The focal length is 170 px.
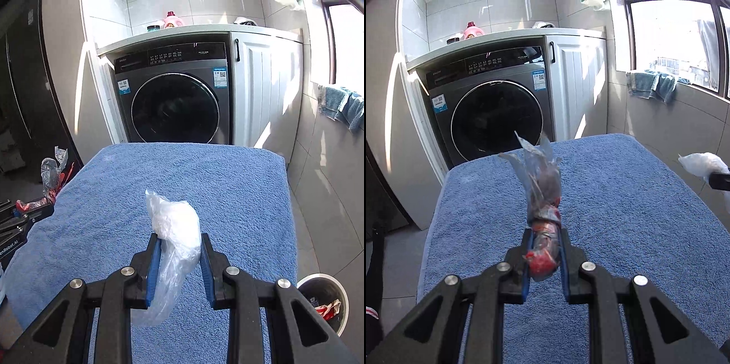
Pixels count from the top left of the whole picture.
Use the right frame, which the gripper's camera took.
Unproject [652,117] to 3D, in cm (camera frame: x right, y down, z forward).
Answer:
(54.7, -34.7, 74.1)

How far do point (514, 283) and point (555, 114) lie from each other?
98.1 centimetres

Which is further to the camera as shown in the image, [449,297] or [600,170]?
[600,170]

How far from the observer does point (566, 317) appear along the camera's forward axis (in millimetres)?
159

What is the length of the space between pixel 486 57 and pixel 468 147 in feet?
1.528

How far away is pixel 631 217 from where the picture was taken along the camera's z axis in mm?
272

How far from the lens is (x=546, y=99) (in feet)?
2.783

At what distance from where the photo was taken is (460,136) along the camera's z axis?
756mm

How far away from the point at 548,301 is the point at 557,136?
0.961 metres

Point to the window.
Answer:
[675,42]

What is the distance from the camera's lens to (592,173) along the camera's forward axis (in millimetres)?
379

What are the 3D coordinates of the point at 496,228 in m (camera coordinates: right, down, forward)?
(-0.090, 0.082, 0.283)

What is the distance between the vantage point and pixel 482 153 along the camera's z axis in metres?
0.856

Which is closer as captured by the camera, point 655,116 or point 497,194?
point 497,194

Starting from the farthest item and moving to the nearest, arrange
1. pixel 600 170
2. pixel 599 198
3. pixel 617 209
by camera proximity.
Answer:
pixel 600 170 → pixel 599 198 → pixel 617 209

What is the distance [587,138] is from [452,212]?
16.85 inches

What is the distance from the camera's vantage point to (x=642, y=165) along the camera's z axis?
386 millimetres

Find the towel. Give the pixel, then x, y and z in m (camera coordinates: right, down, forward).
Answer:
[632, 224], at (0.144, 0.071, 0.260)

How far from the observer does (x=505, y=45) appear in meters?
0.622
